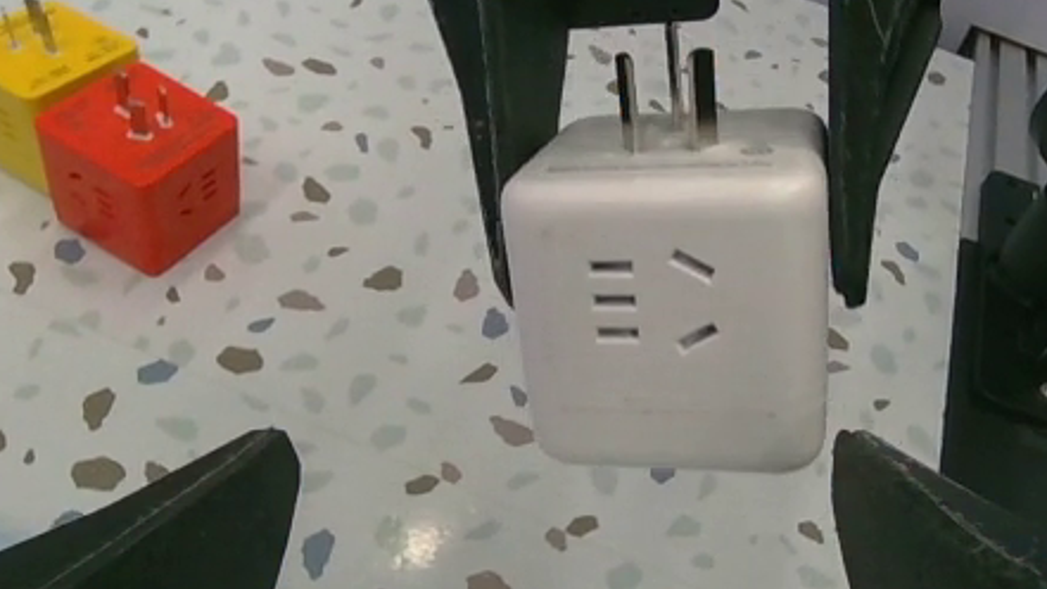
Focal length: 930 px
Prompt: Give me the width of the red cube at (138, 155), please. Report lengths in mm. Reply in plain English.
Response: Roughly 85 mm.

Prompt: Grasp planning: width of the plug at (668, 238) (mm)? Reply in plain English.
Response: About 55 mm across.

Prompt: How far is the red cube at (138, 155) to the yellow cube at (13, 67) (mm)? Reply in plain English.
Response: ~78 mm

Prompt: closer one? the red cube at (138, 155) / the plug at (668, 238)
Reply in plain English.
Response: The plug, it seems.

